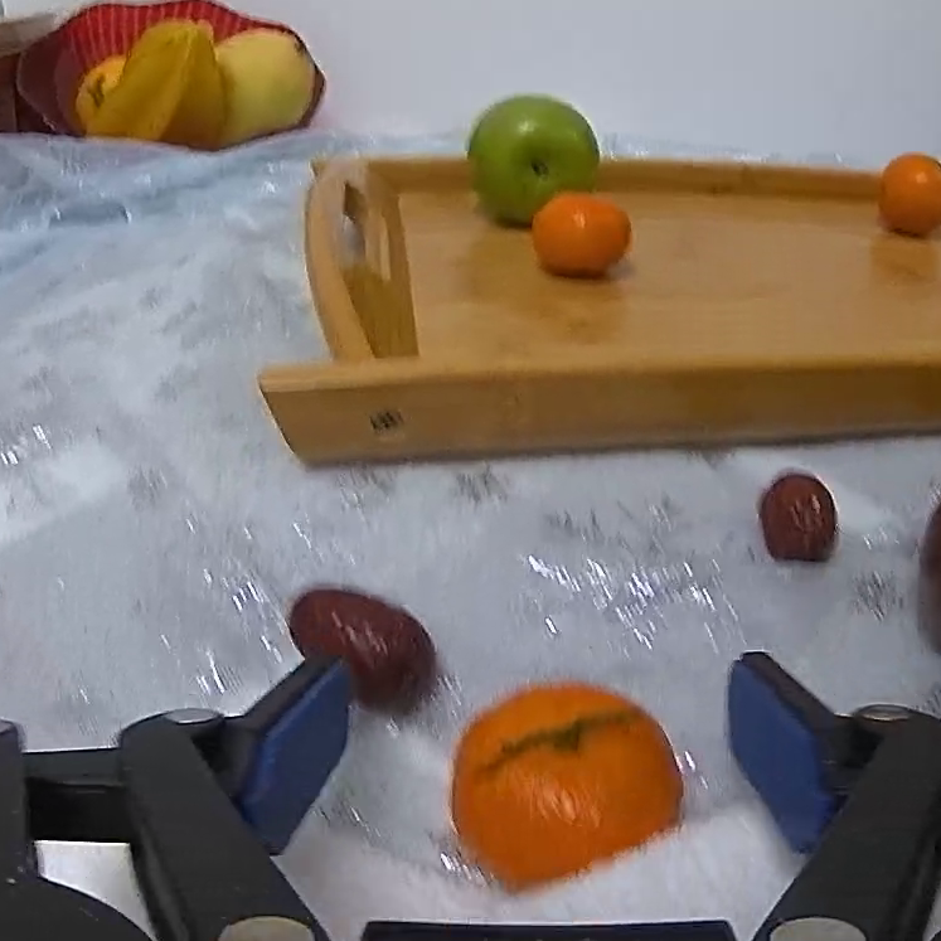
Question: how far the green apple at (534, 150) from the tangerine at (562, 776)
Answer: 29.8 cm or so.

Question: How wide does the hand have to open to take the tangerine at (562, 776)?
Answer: I'd estimate 3.7 cm.

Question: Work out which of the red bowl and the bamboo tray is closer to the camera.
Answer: The closer one is the bamboo tray.

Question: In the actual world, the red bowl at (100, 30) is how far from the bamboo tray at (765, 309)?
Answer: Just about 55.7 cm.

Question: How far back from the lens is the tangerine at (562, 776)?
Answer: Around 14.1 cm.

